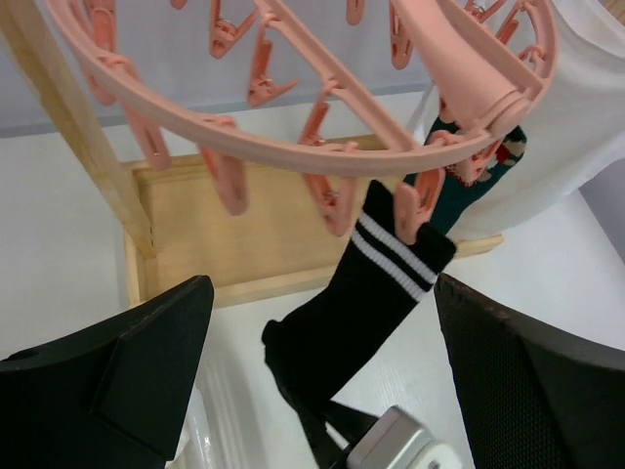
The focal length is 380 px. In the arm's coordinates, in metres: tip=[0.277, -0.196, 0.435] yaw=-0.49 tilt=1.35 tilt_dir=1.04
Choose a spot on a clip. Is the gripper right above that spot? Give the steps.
Clip: at (227, 170)
Going straight down, the gripper lands at: (268, 388)
Offset right in the picture ≈ -0.043 m
Offset up in the picture ≈ 0.062 m
Picture right, in the arm's axes = (cos(yaw), sin(yaw)) = (cos(-0.49), sin(-0.49)) = (0.882, -0.471)
Picture up, in the arm's axes = (-sin(yaw), cos(yaw)) = (0.471, 0.882)
Move = offset right × picture right + offset up × picture up = -0.043 × (0.882, -0.471) + 0.062 × (0.471, 0.882) = (-0.009, 0.075) m
New position = tip + move = (0.277, -0.196) + (-0.009, 0.075) = (0.268, -0.121) m
Length of the move = √((-0.009)² + 0.075²) = 0.076 m
Lined up (within 0.02 m)? 0.076 ≥ 0.02, so no
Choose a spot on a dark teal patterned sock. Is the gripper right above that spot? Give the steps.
Dark teal patterned sock: at (459, 195)
Going straight down, the gripper lands at: (268, 388)
Offset right in the picture ≈ 0.165 m
Offset up in the picture ≈ 0.155 m
Picture right, in the arm's axes = (cos(yaw), sin(yaw)) = (cos(-0.49), sin(-0.49)) = (0.882, -0.471)
Picture up, in the arm's axes = (-sin(yaw), cos(yaw)) = (0.471, 0.882)
Move = offset right × picture right + offset up × picture up = 0.165 × (0.882, -0.471) + 0.155 × (0.471, 0.882) = (0.219, 0.059) m
New position = tip + move = (0.277, -0.196) + (0.219, 0.059) = (0.496, -0.137) m
Length of the move = √(0.219² + 0.059²) = 0.227 m
Lined up (within 0.02 m)? 0.227 ≥ 0.02, so no
